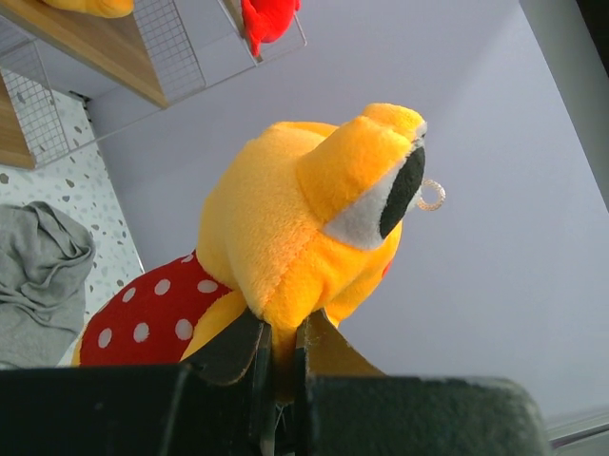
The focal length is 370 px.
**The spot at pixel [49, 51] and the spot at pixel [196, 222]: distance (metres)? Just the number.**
0.411

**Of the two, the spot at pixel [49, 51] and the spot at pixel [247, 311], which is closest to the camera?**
spot at pixel [247, 311]

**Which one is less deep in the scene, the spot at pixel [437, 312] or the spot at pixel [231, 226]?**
spot at pixel [231, 226]

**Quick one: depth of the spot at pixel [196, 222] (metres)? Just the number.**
0.836

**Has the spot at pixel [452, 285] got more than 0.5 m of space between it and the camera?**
Yes

